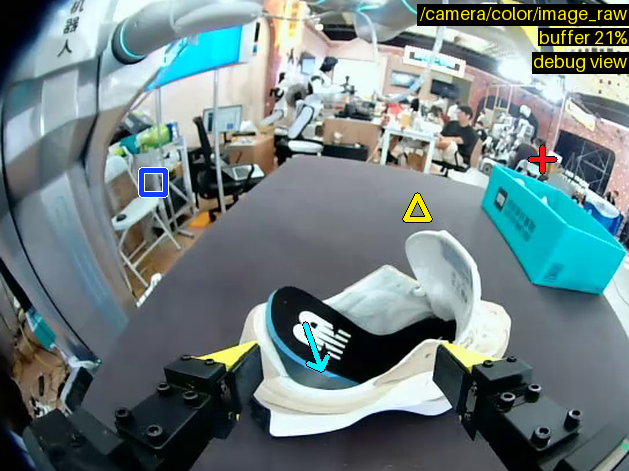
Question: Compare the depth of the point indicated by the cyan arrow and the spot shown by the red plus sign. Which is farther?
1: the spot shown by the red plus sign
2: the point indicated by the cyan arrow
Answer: 1

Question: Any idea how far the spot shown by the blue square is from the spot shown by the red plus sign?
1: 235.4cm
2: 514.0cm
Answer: 2

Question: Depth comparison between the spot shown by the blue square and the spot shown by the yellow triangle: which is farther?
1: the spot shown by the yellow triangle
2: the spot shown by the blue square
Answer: 2

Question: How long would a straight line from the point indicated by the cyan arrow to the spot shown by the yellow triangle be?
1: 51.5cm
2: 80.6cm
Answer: 1

